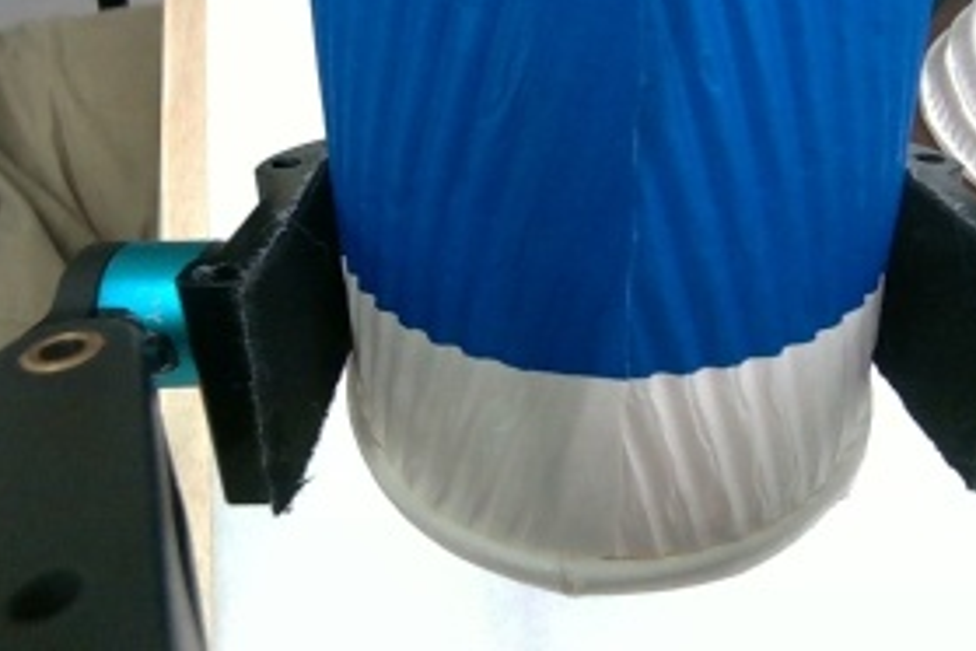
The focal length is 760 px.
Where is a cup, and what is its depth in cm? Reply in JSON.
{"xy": [620, 162], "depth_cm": 6.5}
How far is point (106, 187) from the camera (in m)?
0.32
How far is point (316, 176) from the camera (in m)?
0.10
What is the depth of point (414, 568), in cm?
18.2
